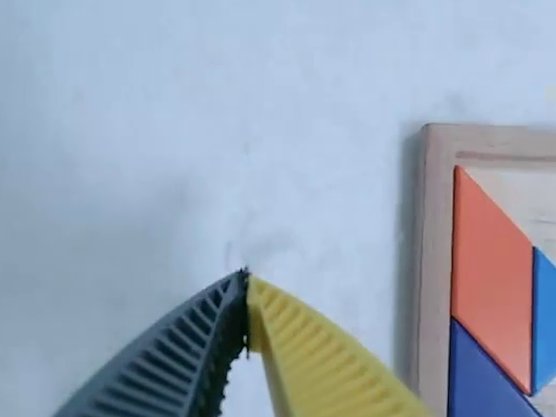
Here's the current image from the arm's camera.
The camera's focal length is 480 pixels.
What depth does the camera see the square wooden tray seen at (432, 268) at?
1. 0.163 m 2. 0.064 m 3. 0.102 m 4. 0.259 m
1.
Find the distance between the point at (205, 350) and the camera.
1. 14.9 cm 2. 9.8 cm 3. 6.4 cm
2.
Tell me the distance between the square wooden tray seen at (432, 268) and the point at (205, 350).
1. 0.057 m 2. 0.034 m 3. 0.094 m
3.
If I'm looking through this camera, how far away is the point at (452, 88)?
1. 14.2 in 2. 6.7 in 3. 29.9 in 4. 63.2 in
2.
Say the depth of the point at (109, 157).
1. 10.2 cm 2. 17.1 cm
2.
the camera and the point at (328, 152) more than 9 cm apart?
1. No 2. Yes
2.
